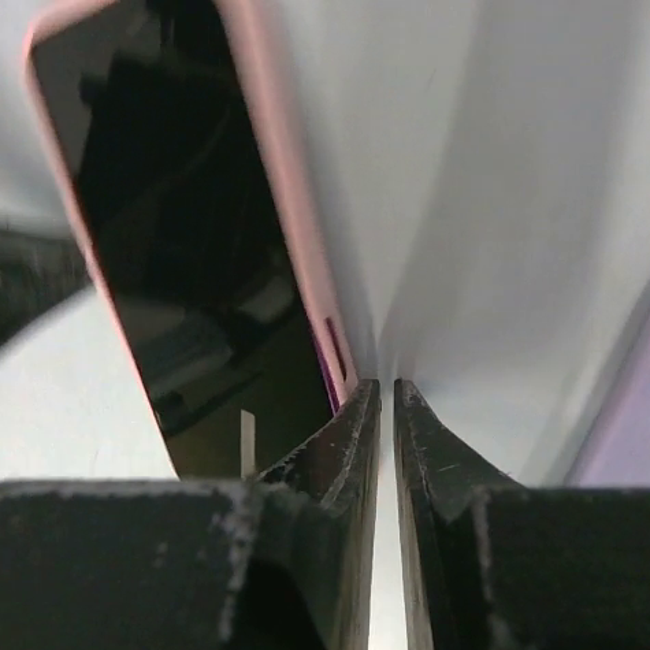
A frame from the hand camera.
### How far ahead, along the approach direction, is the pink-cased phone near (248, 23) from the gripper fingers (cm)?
5.4

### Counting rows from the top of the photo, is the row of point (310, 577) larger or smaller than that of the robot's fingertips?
Larger.

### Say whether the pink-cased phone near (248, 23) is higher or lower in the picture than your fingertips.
Higher.

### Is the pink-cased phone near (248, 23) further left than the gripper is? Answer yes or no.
Yes.

